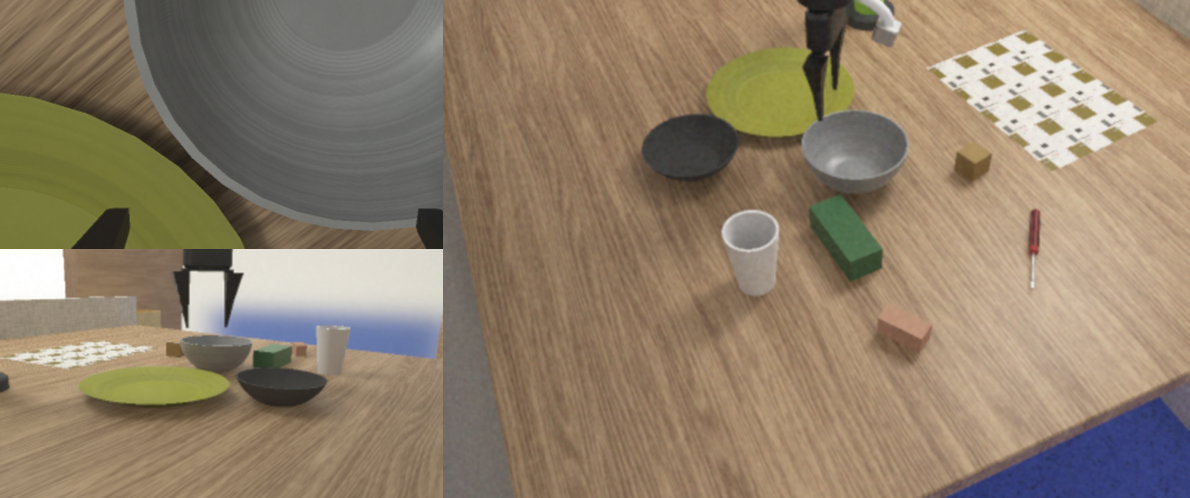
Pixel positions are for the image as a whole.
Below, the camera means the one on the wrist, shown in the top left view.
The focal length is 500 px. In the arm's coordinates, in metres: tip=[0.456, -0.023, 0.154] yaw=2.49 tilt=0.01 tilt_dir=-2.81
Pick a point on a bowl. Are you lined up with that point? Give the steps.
Bowl: pixel (340, 24)
Where the gripper would land: (258, 114)
Error right in the picture ≈ 0.032 m
Error up in the picture ≈ 0.028 m
Picture right, in the arm's axes = (cos(yaw), sin(yaw)) = (cos(2.49), sin(2.49)) = (-0.795, 0.606)
Picture up, in the arm's axes = (-sin(yaw), cos(yaw)) = (-0.606, -0.795)
Move = error right · picture right + error up · picture up = 0.032 · (-0.795, 0.606) + 0.028 · (-0.606, -0.795) = (-0.042, -0.003) m
New position = tip + move = (0.456, -0.023) + (-0.042, -0.003) = (0.414, -0.026) m
Distance to move = √((-0.042)² + (-0.003)²) = 0.042 m
Lined up (within 0.02 m)? 0.042 ≥ 0.02, so no
